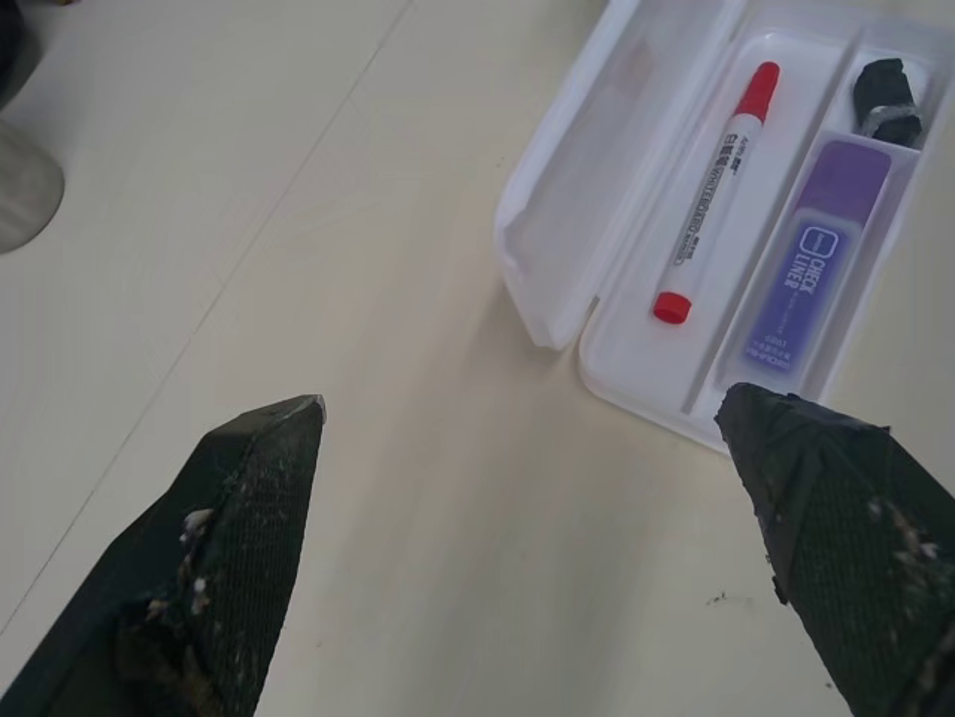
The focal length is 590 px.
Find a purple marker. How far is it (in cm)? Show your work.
Position in the image: (851, 172)
Opposite edges: (790, 247), (847, 270)
Apparent span = sqrt((847 - 790)^2 + (270 - 247)^2) = 61 px
Actual span: about 2.1 cm
Distance = focal length * actual span / apparent span = 590 * 2.1 / 61 = 20.3 cm
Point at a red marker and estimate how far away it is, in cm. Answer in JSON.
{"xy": [681, 283], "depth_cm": 22.8}
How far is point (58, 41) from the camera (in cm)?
38.8
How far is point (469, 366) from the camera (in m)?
0.25
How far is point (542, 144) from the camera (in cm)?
14.9
